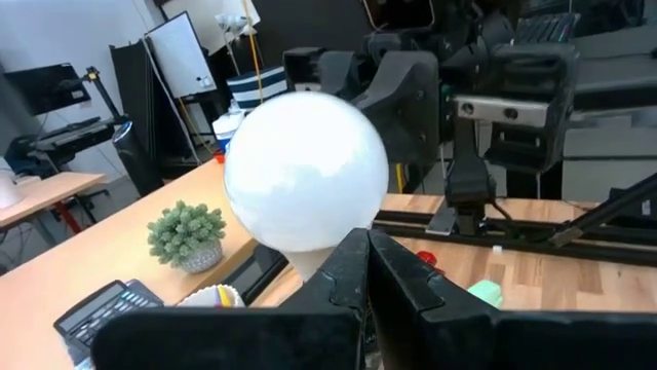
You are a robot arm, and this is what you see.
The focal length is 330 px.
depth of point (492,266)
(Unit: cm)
59.3
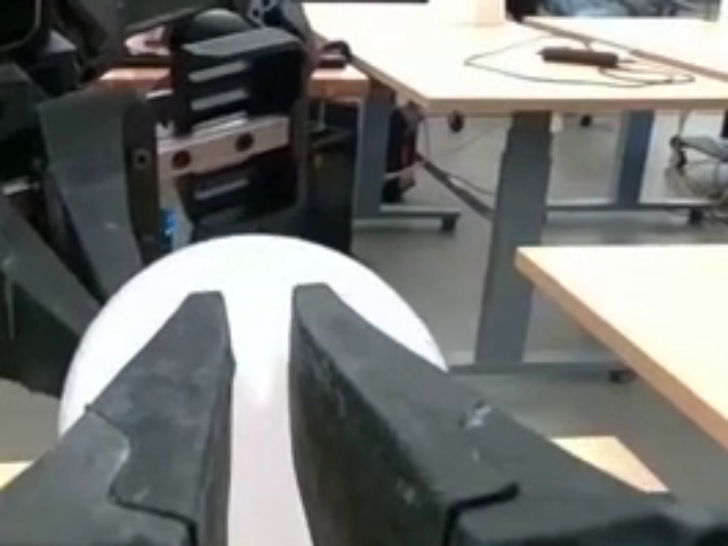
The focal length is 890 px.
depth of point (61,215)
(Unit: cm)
18.2
